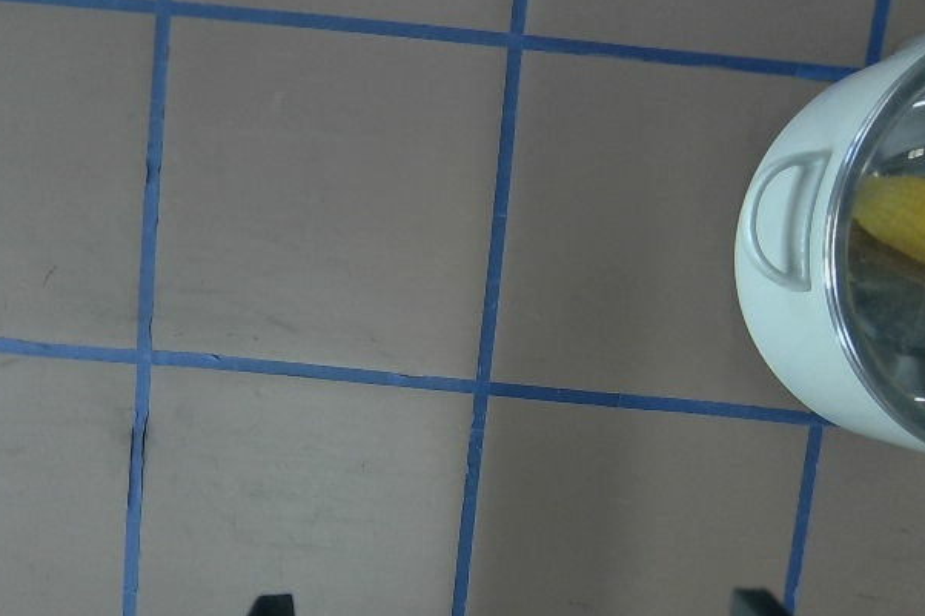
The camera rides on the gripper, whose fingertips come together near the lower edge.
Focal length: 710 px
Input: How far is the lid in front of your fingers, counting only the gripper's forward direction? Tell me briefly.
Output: Around 11.7 in to go.
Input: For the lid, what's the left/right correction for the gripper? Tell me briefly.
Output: Just about 10.2 in to the right.
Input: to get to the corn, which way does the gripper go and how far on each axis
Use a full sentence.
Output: Go 9.5 in to the right, 4.5 in up and 10.0 in forward.
